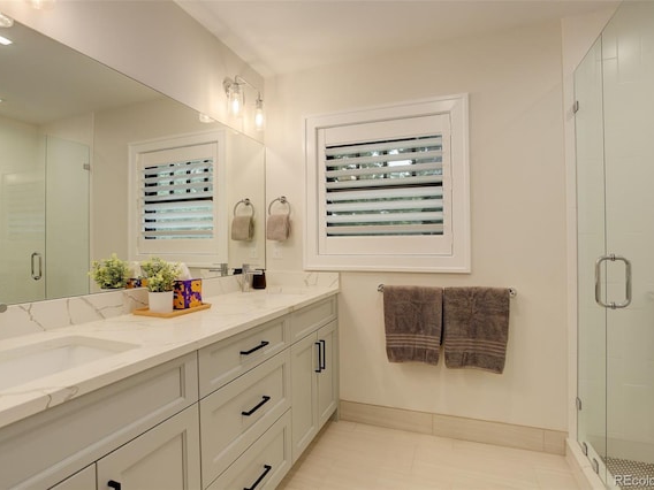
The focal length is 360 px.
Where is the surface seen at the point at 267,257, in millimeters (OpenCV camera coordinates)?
(-439, 88, 2683)

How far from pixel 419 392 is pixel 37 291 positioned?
2078 millimetres

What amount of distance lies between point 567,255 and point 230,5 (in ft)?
7.47

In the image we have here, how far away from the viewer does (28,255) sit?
48.2 inches

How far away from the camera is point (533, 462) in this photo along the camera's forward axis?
2.00 metres

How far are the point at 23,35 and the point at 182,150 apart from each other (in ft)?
2.63

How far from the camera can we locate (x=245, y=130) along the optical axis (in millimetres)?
2495

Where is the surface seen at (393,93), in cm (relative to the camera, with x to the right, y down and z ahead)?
(43, -99, 239)

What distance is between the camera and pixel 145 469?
3.19 feet

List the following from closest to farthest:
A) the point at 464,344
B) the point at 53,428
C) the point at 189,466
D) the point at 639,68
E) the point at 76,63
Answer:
the point at 53,428 < the point at 189,466 < the point at 76,63 < the point at 639,68 < the point at 464,344

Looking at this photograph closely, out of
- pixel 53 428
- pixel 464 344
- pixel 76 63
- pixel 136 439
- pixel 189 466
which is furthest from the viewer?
pixel 464 344

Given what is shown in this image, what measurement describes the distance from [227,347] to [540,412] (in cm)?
187

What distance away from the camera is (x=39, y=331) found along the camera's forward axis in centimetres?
126

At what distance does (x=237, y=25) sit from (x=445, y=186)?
5.05 ft

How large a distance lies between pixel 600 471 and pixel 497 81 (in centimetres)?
211

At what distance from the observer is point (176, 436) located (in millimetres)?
1075

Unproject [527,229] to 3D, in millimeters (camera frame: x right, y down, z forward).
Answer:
(1160, -91, 2130)

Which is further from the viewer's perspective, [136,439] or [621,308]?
[621,308]

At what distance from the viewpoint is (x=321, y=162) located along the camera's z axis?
254 centimetres

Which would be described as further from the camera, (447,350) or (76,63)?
(447,350)

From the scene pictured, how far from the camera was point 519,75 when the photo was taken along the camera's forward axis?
2.14 metres

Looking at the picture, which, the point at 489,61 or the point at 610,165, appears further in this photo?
the point at 489,61

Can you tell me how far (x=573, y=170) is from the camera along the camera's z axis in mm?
2046
